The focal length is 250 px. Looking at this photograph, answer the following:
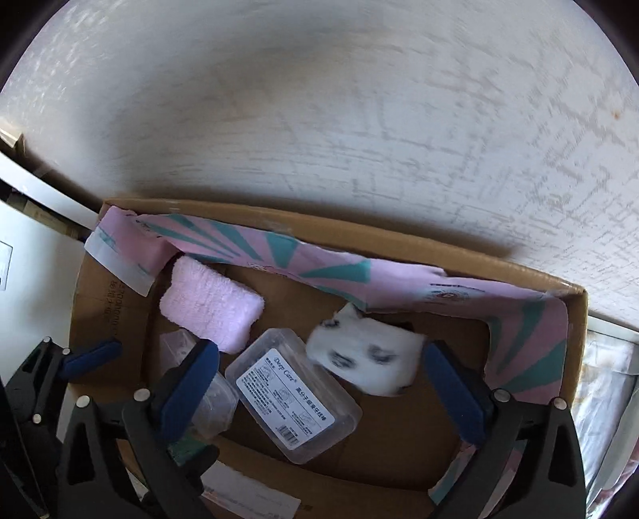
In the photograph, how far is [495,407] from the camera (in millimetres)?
58

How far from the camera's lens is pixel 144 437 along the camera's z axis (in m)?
0.043

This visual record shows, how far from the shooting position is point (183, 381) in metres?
0.073

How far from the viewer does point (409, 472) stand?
0.140 metres

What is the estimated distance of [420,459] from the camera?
144 mm

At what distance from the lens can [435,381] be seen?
0.093 m

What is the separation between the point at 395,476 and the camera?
5.52 inches

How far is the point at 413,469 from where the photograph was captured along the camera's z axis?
14.1 cm

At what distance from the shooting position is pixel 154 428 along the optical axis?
0.164 ft
